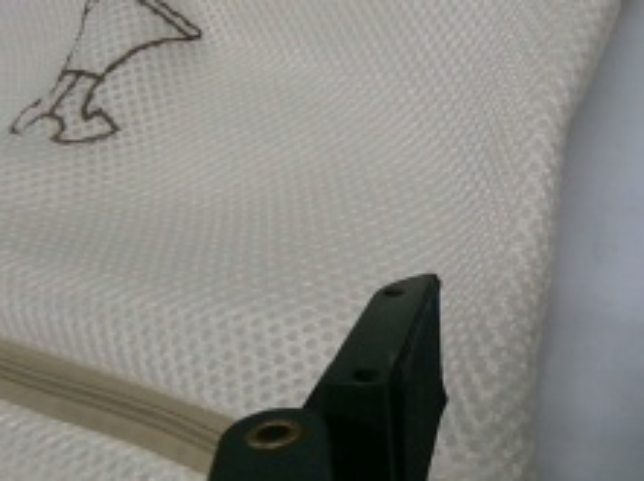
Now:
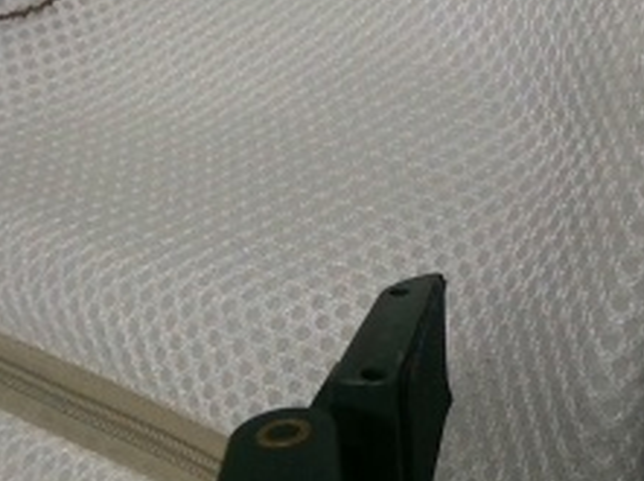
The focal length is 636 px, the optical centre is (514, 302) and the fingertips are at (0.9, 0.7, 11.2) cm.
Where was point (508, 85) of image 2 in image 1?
[441, 173]
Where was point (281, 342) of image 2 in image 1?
[262, 350]
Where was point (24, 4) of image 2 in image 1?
[95, 133]
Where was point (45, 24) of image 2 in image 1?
[107, 146]
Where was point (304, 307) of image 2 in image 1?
[280, 325]
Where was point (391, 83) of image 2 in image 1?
[359, 175]
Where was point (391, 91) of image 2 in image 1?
[358, 180]
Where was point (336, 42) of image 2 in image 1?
[321, 152]
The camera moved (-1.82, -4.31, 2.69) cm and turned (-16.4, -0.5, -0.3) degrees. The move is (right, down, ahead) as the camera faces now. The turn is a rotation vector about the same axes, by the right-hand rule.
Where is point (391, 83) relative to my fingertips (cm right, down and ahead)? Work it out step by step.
Match in image 1: (359, 175)
Lens distortion: small
Corrected for the turn = (359, 175) rotated by (16.4, 0.5, 0.3) degrees = (350, -32)
Shift in y = -32 − 83 = -115 px
Pixels from centre = -32 − 302 = -334 px
Depth = (focal length × move down − pixels from centre × move ahead) / shift = (636 × (-4.31) − (-334) × 2.69) / (-115) = (-2741.16 − (-898.46)) / (-115) = -1842.7 / (-115) = 16.0 cm
Right of the camera = (x − centre x) × depth / focal length = (391 − 514) × 16.0 / 636 = -3.1 cm
Down from the camera = (y − centre y) × depth / focal length = (83 − 302) × 16.0 / 636 = -5.5 cm
Offset = (right, down, depth) − fingertips = (-3.1, -5.5, 16.0) − (0.9, 0.7, 11.2) = (-4.0, -6.2, 4.8) cm
Between the fingers? no
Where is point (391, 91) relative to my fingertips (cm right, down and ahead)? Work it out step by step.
Match in image 1: (358, 180)
Lens distortion: small
Corrected for the turn = (358, 180) rotated by (16.4, 0.5, 0.3) degrees = (349, -26)
Shift in y = -26 − 91 = -117 px
Pixels from centre = -26 − 302 = -328 px
Depth = (focal length × move down − pixels from centre × move ahead) / shift = (636 × (-4.31) − (-328) × 2.69) / (-117) = (-2741.16 − (-882.32)) / (-117) = -1858.84 / (-117) = 15.9 cm
Right of the camera = (x − centre x) × depth / focal length = (391 − 514) × 15.9 / 636 = -3.1 cm
Down from the camera = (y − centre y) × depth / focal length = (91 − 302) × 15.9 / 636 = -5.3 cm
Offset = (right, down, depth) − fingertips = (-3.1, -5.3, 15.9) − (0.9, 0.7, 11.2) = (-4.0, -6.0, 4.7) cm
Between the fingers? no
